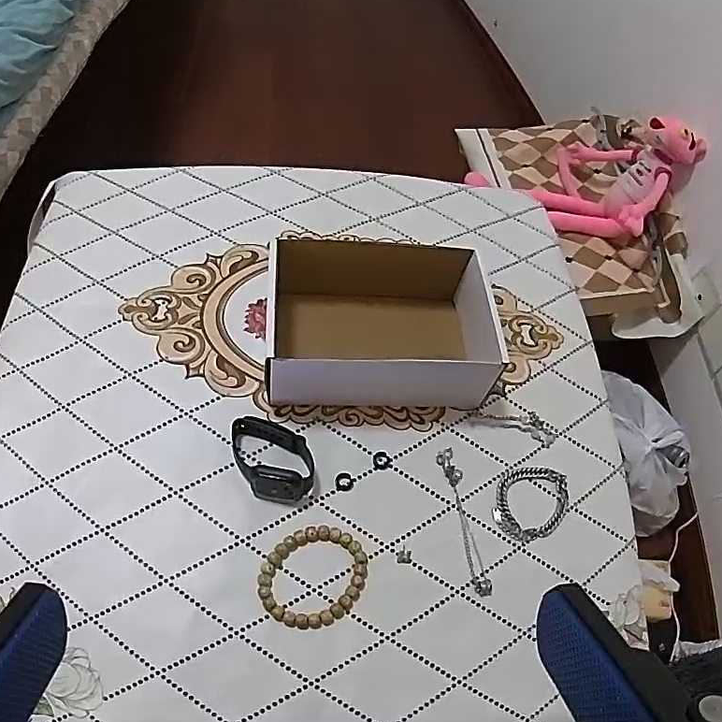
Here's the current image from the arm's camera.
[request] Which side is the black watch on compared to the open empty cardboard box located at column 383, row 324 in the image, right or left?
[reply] Left.
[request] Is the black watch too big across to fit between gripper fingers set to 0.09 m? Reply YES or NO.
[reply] NO.
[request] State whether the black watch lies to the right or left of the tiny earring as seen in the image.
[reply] Left.
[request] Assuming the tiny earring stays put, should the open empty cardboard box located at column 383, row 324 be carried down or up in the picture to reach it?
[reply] Down.
